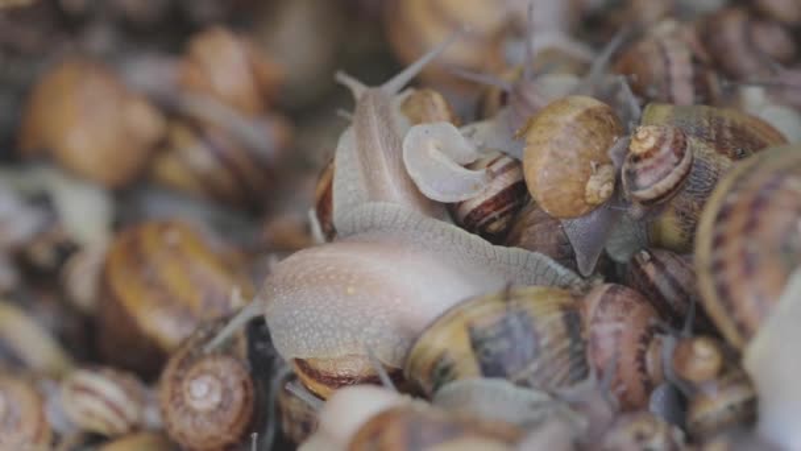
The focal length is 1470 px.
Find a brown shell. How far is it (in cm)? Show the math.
Pixel: (503, 342)
Opposite edges: (409, 355), (580, 330)
Apparent size = √((580 − 409)² + (355 − 330)²) = 173 px
Physical size ≈ 2.7 cm
Distance = focal length × physical size / apparent size = 1470 × 2.7 / 173 = 22.9 cm
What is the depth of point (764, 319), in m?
0.211
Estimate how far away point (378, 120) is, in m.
0.263
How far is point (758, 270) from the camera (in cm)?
21.2
